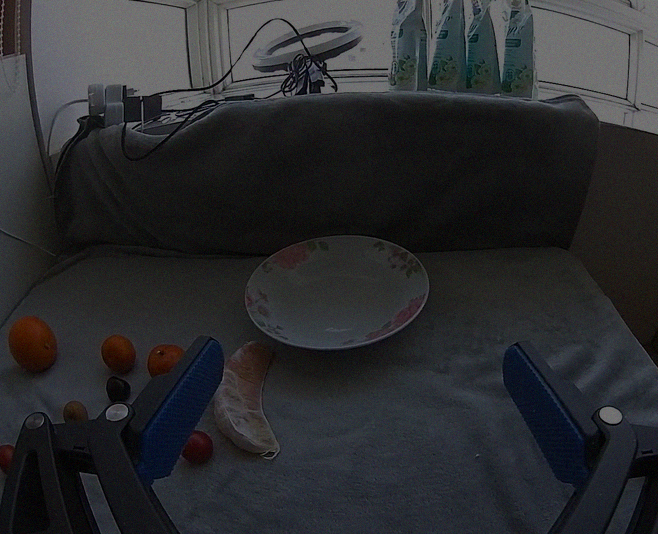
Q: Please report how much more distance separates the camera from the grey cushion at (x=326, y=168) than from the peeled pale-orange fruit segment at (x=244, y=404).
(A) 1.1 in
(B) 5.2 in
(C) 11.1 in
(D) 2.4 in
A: B
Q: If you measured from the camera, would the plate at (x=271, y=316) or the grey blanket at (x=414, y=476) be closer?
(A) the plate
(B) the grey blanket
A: B
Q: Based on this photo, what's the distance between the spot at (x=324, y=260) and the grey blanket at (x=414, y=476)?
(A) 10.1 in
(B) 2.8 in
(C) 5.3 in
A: A
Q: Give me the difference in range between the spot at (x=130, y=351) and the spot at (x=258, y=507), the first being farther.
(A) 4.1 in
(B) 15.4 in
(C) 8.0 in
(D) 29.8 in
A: A
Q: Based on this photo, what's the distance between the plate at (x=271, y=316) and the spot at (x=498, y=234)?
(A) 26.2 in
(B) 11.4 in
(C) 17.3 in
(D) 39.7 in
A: B
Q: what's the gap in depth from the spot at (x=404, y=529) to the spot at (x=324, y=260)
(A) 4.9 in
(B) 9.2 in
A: B
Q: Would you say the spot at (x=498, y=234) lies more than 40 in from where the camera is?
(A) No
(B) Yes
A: A
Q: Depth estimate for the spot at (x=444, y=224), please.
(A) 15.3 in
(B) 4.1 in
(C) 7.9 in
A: A
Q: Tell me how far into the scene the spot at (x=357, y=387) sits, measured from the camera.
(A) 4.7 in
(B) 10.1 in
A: B
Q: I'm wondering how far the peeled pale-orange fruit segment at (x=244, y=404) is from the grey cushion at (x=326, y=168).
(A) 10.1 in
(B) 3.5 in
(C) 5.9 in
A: A
